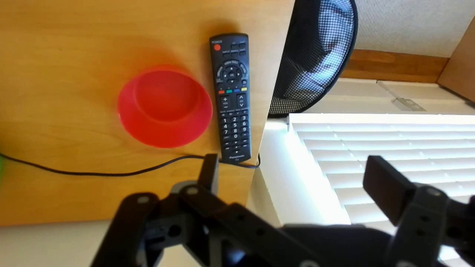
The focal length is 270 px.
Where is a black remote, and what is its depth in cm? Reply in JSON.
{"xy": [233, 98], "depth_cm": 38.6}
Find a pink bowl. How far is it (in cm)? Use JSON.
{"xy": [165, 108], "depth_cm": 40.0}
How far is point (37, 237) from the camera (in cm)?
48.5
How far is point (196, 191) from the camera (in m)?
0.113
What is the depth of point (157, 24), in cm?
33.3
